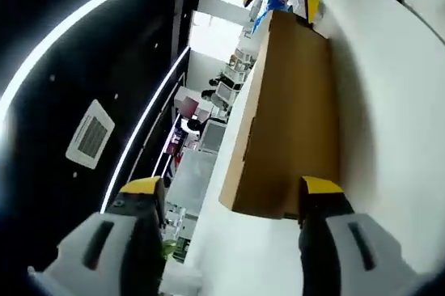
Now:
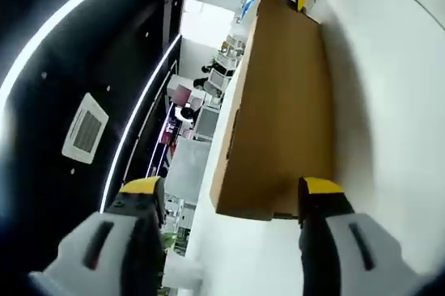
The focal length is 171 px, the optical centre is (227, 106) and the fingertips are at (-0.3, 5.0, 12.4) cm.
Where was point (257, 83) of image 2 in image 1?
[270, 95]
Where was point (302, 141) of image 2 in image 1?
[310, 144]
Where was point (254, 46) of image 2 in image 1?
[267, 59]
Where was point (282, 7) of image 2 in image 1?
[292, 23]
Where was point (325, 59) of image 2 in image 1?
[332, 72]
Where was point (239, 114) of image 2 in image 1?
[255, 121]
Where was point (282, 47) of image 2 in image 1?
[293, 59]
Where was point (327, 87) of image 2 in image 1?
[333, 97]
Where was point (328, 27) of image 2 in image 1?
[334, 42]
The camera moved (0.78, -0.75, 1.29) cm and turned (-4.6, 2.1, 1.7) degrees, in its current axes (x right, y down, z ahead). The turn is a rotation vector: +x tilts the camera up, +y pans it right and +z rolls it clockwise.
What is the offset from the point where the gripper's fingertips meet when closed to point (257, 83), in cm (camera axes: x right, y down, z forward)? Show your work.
Match in image 1: (270, 95)
Lens distortion: small
With the camera's turn undone = (270, 95) rotated by (4.6, -2.1, -1.7) degrees = (263, 80)
Parallax in x = 263 − 257 = 6 px, too small to triangulate
Estimated depth ≈ 14.7 cm
Right of the camera = (x − centre x) × depth / focal length = (257 − 227) × 14.7 / 171 = 2.6 cm
Down from the camera = (y − centre y) × depth / focal length = (83 − 106) × 14.7 / 171 = -2.0 cm
Offset = (right, down, depth) − fingertips = (2.6, -2.0, 14.7) − (-0.3, 5.0, 12.4) = (2.9, -7.0, 2.3) cm
Between the fingers? no
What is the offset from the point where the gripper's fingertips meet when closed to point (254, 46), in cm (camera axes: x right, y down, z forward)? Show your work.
Match in image 1: (267, 59)
Lens distortion: small
With the camera's turn undone = (267, 59) rotated by (4.6, -2.1, -1.7) degrees = (260, 43)
Parallax in x = 260 − 254 = 6 px, too small to triangulate
Estimated depth ≈ 16.4 cm
Right of the camera ≈ 2.7 cm
Down from the camera ≈ -6.0 cm
Offset = (right, down, depth) − fingertips = (2.7, -6.0, 16.4) − (-0.3, 5.0, 12.4) = (3.0, -11.0, 4.0) cm
Between the fingers? no
